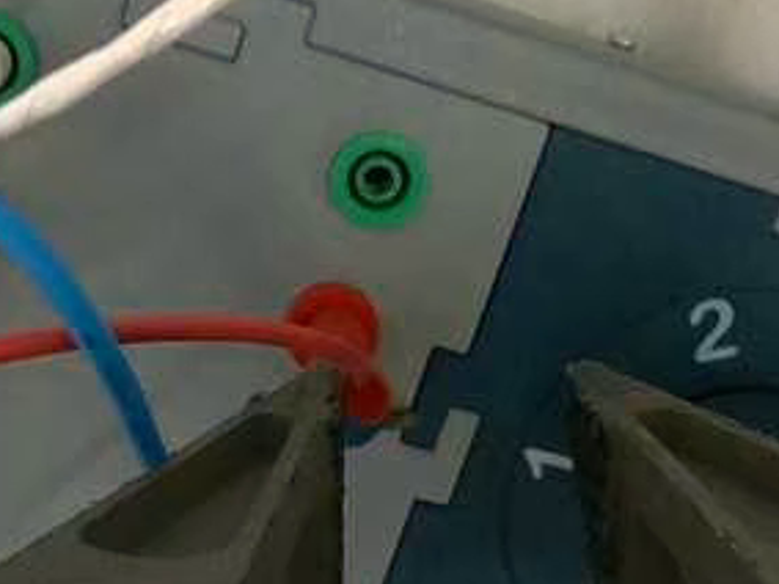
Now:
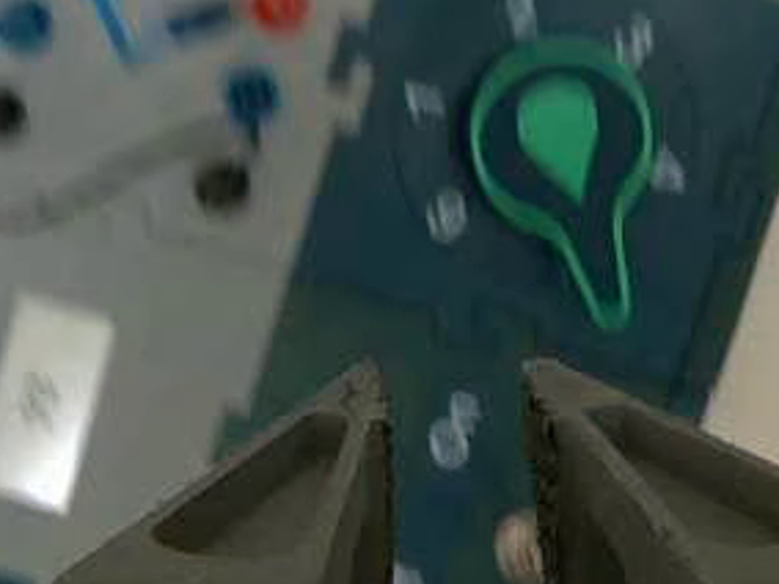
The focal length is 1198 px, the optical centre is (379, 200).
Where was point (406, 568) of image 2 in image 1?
out of view
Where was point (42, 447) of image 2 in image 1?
out of view
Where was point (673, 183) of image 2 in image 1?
out of view
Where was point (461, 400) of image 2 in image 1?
out of view
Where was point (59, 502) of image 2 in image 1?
out of view
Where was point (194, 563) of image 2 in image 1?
on the gripper
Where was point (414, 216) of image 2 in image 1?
out of view
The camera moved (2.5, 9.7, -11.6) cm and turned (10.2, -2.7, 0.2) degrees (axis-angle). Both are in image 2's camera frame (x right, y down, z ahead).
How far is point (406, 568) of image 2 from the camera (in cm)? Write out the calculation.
Same point in image 1: out of view, so can't triangulate
Depth by eye ≈ 30.0 cm
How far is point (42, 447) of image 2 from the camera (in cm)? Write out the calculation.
Same point in image 1: out of view, so can't triangulate
Depth by eye ≈ 29.5 cm
